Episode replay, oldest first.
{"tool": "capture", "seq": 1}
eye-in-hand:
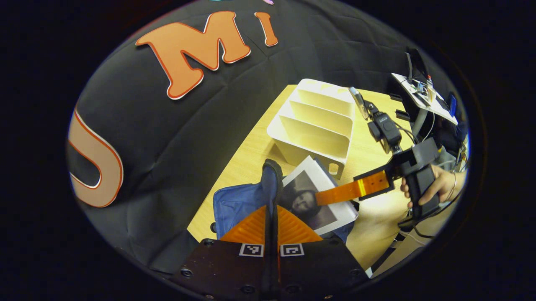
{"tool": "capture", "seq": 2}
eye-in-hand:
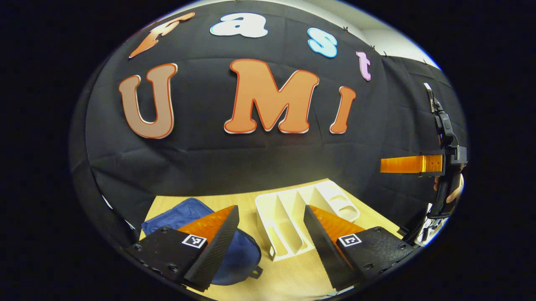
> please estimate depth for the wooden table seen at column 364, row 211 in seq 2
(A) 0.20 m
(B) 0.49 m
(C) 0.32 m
B
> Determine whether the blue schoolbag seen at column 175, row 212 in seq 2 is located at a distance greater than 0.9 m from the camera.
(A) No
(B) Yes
A
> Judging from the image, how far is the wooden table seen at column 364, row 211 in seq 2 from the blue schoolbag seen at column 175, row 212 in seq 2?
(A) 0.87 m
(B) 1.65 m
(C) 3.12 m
A
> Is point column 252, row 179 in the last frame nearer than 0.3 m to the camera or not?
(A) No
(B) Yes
A
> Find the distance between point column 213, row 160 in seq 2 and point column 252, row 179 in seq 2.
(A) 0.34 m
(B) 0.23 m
B
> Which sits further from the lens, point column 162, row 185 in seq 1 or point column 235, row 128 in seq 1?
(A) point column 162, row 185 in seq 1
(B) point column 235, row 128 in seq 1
B
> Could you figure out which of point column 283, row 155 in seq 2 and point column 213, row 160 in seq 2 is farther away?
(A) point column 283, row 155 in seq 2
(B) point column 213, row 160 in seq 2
A
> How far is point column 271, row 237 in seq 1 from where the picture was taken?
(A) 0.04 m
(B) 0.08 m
B
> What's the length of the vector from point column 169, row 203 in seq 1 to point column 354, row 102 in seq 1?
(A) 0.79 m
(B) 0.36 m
A
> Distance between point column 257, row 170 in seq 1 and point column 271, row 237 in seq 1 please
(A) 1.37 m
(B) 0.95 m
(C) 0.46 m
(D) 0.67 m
C
